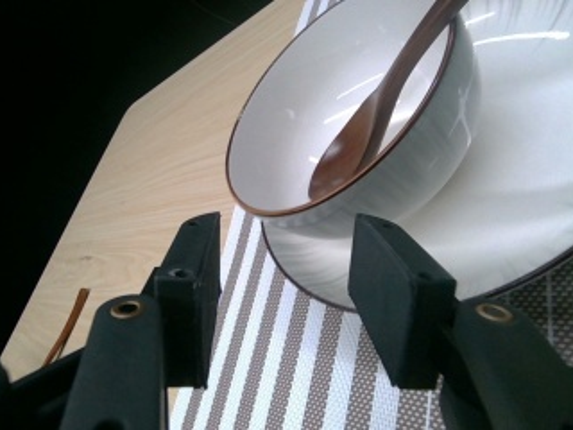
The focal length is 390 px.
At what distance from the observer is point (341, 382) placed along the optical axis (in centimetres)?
18.1

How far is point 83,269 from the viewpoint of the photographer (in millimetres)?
488

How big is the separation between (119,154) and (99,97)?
0.79m

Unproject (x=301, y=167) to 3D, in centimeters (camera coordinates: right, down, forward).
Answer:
(0.7, -2.5, 20.4)

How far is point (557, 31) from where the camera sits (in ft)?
0.59

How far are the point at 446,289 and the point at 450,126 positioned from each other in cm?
8.0

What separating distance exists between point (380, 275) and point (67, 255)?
607mm

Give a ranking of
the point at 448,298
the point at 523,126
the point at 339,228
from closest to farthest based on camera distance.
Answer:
the point at 448,298, the point at 339,228, the point at 523,126

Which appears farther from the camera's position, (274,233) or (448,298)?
(274,233)

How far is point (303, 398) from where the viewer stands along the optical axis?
18.9 cm

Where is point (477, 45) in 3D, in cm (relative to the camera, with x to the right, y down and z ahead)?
(9.7, -8.7, 20.9)

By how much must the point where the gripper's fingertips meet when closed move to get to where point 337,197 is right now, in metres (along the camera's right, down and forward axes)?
(0.019, -0.012, 0.021)

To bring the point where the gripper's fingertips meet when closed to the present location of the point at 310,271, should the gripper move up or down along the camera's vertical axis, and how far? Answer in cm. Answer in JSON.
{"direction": "down", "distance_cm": 2.1}

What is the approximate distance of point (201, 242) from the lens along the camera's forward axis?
3.35 inches

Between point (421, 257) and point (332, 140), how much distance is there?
0.435 feet

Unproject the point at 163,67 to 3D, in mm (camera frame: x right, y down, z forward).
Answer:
(-469, -565, 1444)

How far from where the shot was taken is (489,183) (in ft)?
0.57

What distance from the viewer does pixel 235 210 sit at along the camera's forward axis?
0.31 meters

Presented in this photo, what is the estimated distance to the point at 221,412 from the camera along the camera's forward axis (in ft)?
0.71

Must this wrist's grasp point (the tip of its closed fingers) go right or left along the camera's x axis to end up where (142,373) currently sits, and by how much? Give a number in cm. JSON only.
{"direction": "left", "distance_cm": 1.8}

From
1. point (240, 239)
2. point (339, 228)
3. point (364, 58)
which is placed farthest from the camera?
point (240, 239)

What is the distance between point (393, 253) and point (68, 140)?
135.8 centimetres

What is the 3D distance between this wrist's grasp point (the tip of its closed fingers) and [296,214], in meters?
0.03

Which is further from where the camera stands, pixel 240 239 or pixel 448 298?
pixel 240 239

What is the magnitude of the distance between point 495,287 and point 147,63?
1.51m

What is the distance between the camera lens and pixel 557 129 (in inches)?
6.49

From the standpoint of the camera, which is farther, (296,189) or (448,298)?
(296,189)
